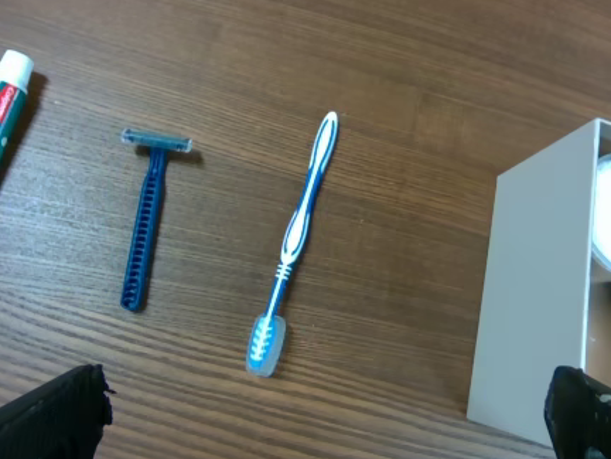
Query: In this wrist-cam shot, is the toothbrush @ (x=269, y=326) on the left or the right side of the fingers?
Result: left
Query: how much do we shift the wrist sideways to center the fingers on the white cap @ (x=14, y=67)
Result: left: 0.194 m
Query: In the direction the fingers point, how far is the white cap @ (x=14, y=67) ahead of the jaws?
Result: 0.224 m
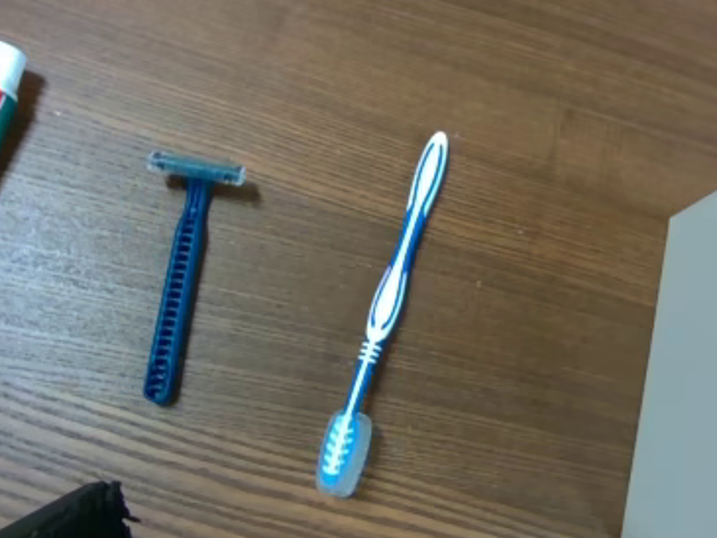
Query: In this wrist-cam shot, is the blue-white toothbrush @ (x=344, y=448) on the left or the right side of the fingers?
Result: left
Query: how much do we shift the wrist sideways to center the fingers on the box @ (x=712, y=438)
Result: right: 0.117 m
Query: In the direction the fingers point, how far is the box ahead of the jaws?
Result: 0.142 m
